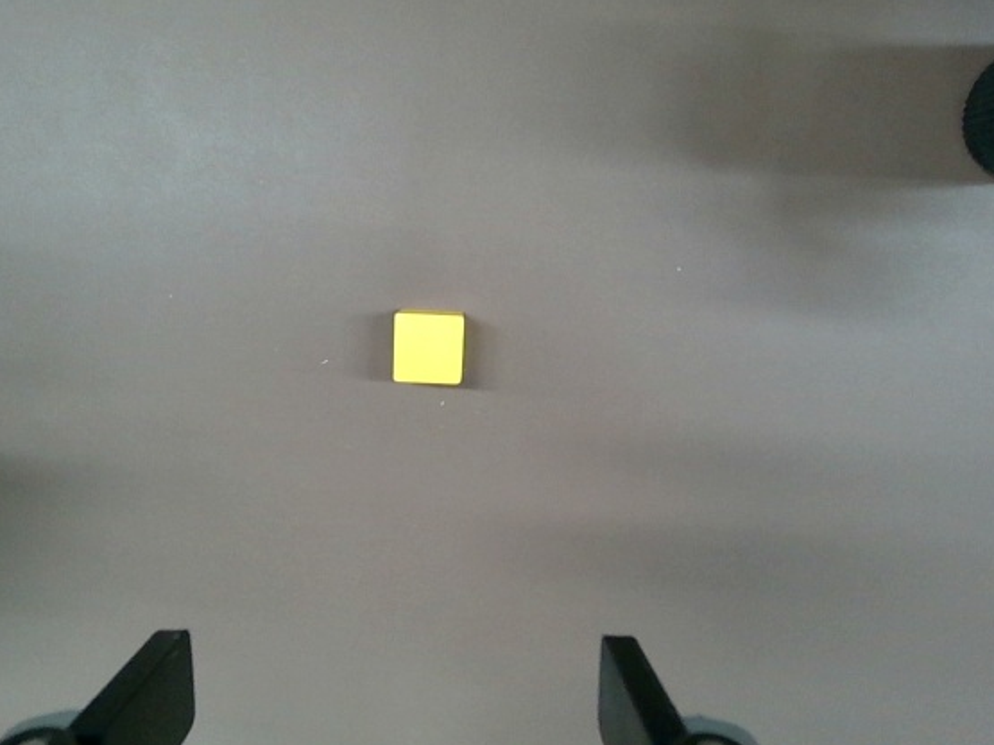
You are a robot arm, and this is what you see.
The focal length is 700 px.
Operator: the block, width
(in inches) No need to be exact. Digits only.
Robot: 2
